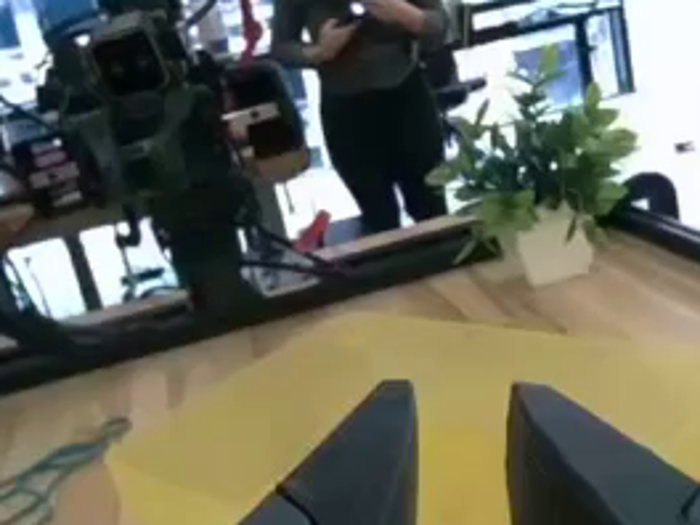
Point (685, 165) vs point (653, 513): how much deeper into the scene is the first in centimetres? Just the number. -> 420.7
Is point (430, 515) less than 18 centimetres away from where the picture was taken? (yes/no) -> No
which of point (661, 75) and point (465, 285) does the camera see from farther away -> point (661, 75)
